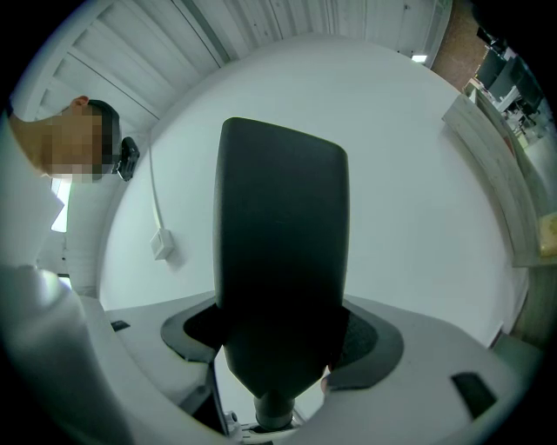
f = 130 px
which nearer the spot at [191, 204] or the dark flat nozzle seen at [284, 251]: dark flat nozzle seen at [284, 251]
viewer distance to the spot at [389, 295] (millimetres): 220
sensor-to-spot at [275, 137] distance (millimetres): 70
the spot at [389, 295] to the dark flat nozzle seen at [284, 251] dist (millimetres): 320
